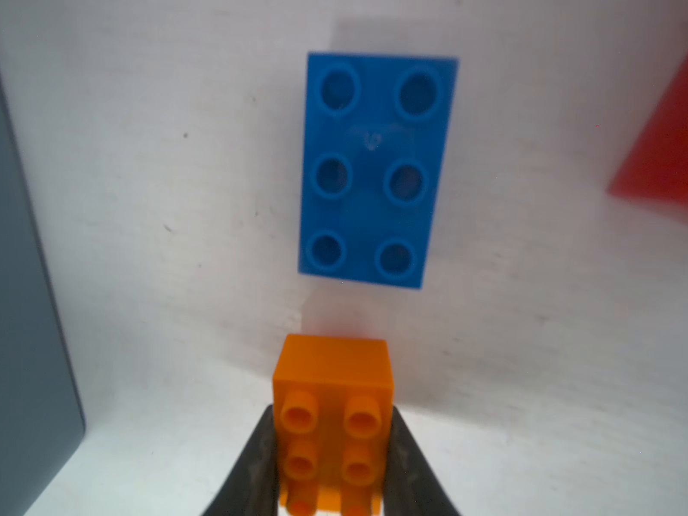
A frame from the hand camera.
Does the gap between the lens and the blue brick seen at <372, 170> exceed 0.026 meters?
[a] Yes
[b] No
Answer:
a
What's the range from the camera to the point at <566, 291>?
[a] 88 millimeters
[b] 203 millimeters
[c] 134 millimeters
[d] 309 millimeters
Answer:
a
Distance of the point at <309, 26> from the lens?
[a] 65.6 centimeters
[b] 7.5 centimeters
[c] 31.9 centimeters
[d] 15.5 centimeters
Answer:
b
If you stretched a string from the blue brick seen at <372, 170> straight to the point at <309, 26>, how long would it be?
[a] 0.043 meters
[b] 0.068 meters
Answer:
a
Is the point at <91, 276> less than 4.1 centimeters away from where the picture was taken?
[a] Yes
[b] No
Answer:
b
